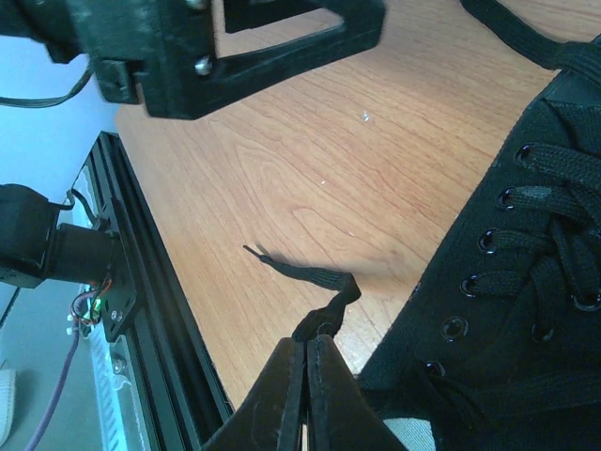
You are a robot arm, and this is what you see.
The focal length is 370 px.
the shoe at pixel (489, 356) horizontal offset from tool tip = 5 centimeters right
